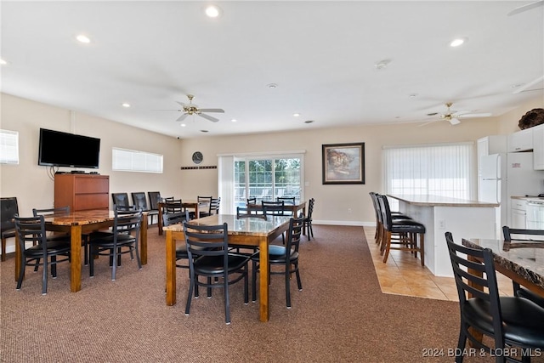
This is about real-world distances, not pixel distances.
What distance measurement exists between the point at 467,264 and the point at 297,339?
1.27m

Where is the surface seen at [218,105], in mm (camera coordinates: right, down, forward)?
(-1051, -1473, 4938)

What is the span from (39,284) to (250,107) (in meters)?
4.12

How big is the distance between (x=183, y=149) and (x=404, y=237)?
23.3ft

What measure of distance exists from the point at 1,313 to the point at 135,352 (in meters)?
1.60

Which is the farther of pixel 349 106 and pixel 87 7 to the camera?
pixel 349 106

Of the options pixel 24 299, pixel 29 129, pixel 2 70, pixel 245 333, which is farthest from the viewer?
pixel 29 129

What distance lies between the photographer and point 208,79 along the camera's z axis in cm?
372

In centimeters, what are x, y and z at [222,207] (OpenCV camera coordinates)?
(-159, 82, 812)

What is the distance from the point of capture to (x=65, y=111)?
5176 millimetres

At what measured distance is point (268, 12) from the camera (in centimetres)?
229

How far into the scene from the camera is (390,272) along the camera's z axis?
11.0 ft

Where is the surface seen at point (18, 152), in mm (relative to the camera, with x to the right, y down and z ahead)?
(-4440, -506, 4438)

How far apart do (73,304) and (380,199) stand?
13.7ft

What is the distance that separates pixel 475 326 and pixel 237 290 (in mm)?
2120

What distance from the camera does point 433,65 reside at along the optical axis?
3.32 m

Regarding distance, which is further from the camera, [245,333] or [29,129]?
[29,129]

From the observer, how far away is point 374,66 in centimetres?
336

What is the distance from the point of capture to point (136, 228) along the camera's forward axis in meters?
3.41

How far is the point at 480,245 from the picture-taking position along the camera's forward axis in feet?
5.31

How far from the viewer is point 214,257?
249cm

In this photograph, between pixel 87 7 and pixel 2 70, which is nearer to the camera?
pixel 87 7

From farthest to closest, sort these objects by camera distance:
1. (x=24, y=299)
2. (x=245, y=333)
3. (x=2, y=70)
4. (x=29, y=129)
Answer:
(x=29, y=129) > (x=2, y=70) > (x=24, y=299) > (x=245, y=333)
